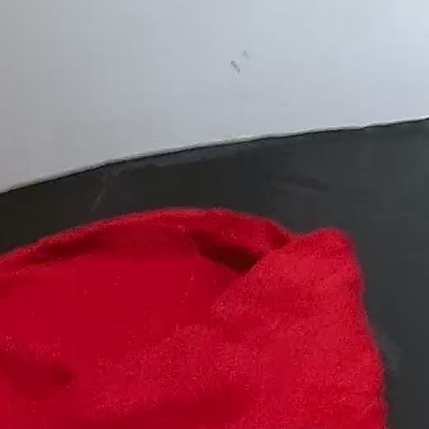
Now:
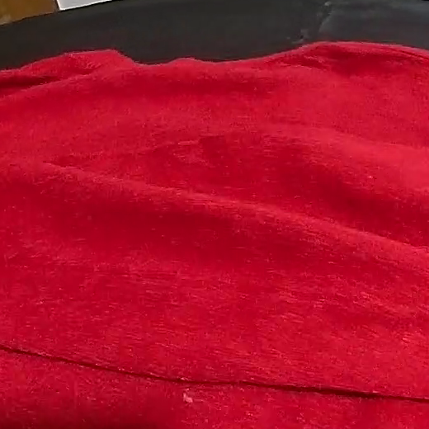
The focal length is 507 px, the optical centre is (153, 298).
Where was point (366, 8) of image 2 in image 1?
[133, 174]
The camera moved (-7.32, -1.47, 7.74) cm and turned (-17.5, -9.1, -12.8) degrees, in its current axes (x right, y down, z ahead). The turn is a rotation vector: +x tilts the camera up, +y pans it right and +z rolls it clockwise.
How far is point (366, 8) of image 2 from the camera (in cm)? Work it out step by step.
In image 1: (133, 174)
Lens distortion: too large to triangulate
Depth by eye ~ 31.6 cm
